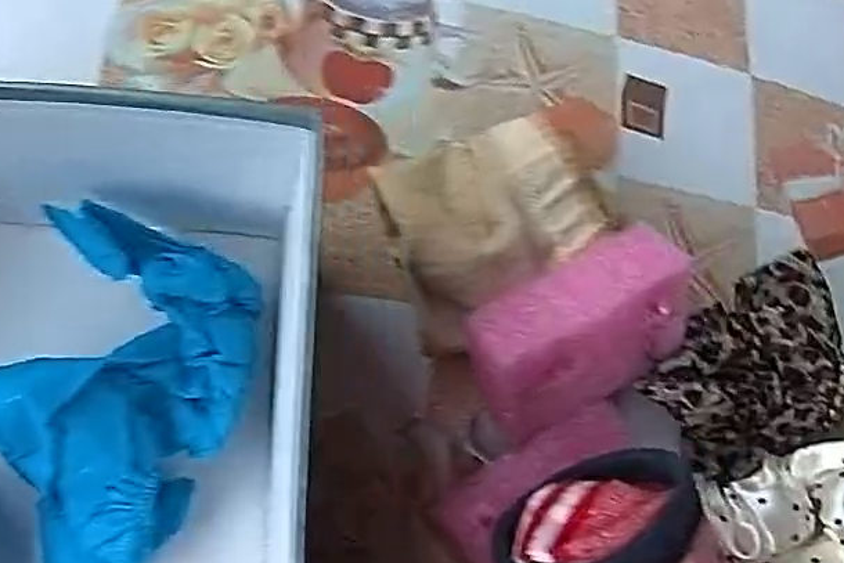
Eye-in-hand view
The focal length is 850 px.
Vertical direction in the photo, the pink sponge to the beige scrunchie at (500, 198): up.
compared to the white dotted scrunchie at (803, 516), the pink sponge is more to the left in this shot.
Relative to the white dotted scrunchie at (803, 516), the leopard scrunchie at (757, 367) is, in the camera's directions, 1 mm to the left, 48 mm up and 46 mm forward.
The leopard scrunchie at (757, 367) lies, in relation to the beige scrunchie at (500, 198), on the right side of it in the image.
